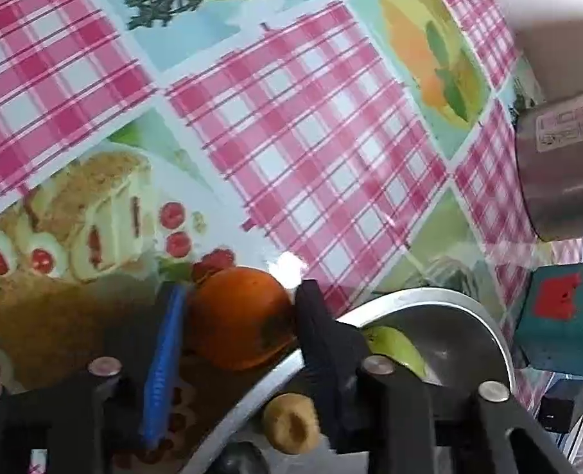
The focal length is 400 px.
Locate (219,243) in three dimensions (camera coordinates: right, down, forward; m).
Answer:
(-0.027, 0.002, 0.146)

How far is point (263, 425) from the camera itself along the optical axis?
14.2 centimetres

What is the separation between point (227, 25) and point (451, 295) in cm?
15.7

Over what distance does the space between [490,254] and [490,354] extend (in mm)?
78

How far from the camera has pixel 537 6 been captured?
0.303 metres

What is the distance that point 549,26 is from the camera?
30.9cm

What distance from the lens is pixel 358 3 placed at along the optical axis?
199 millimetres

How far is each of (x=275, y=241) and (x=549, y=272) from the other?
25.5 cm

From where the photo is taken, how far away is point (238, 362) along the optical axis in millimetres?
122

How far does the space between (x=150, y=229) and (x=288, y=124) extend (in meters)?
0.075

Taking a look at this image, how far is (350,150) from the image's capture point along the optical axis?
183 millimetres

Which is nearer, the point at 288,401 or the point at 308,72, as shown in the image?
the point at 288,401

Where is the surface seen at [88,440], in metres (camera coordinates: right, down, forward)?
(-0.033, 0.036, 0.055)

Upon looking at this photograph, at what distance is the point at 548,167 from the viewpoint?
10.68 inches

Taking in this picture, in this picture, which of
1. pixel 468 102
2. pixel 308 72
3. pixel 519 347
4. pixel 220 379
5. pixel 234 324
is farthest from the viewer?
pixel 519 347

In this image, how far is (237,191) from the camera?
15.1 centimetres

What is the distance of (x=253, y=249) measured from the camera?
0.154m

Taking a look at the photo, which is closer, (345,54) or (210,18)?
(210,18)

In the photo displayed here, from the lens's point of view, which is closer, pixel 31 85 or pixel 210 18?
pixel 31 85

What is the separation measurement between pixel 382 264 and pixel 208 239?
90 millimetres

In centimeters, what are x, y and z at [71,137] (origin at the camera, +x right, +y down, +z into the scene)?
(-7.6, -3.4, 11.8)

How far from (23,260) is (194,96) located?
0.089 m

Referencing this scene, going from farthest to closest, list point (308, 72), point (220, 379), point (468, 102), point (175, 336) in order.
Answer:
point (468, 102) > point (308, 72) > point (220, 379) > point (175, 336)
